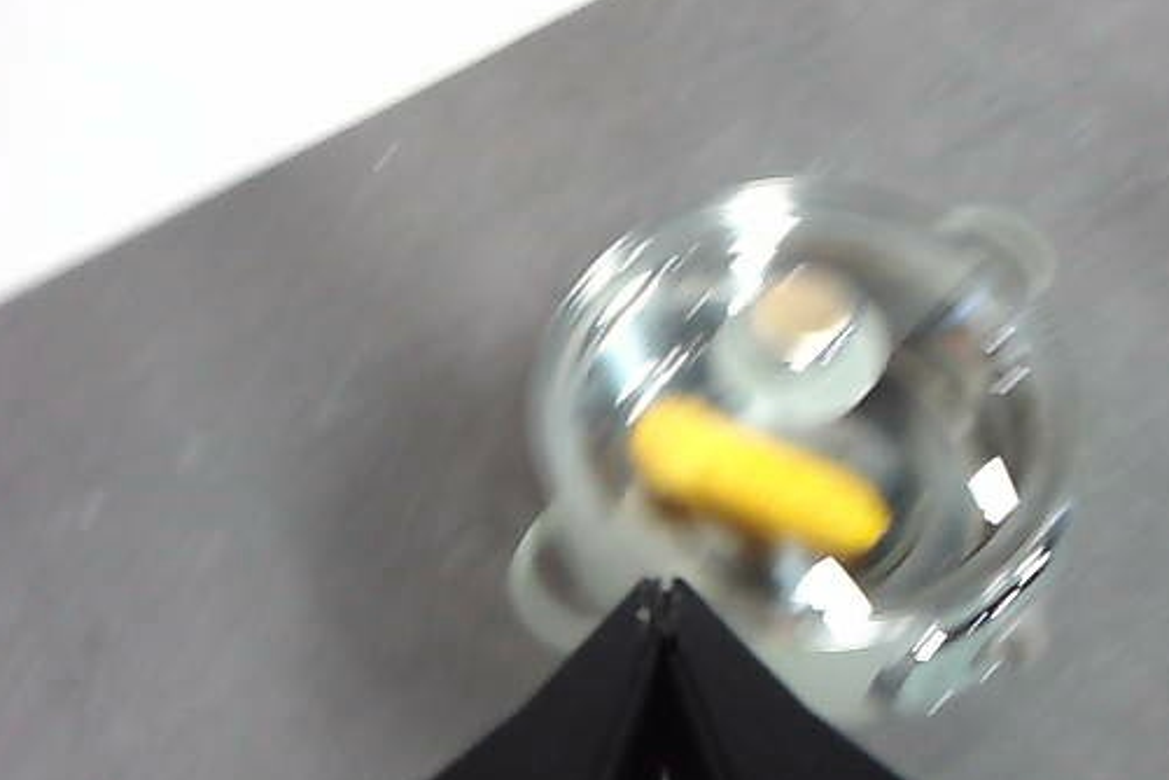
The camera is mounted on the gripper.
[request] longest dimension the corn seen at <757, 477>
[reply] 5.3 inches, roughly.
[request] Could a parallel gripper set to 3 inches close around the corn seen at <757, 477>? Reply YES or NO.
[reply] YES
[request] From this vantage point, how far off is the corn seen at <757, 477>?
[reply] Approximately 20.4 inches.
